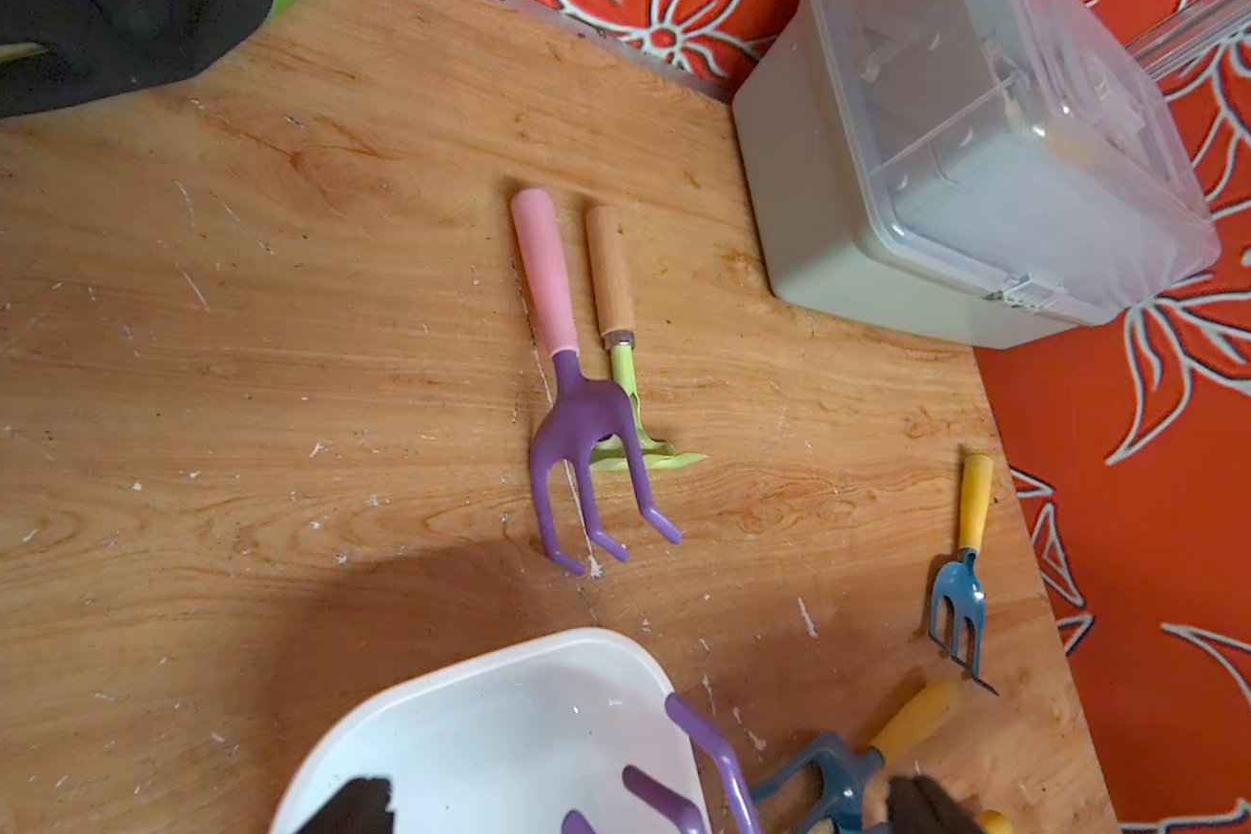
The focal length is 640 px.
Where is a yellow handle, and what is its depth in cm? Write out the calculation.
Pixel: (974, 491)
Endpoints: (968, 548), (980, 454)
Size in the image = sqrt((980 - 968)^2 + (548 - 454)^2) = 95 px
Actual size ≈ 9.3 cm
Distance from the camera = focal length * actual size / size in the image = 640 * 9.3 / 95 = 62.7 cm
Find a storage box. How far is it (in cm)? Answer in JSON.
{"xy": [974, 189], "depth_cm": 41.6}
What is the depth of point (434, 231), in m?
0.356
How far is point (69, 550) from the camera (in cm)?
22.9
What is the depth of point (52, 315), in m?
0.245
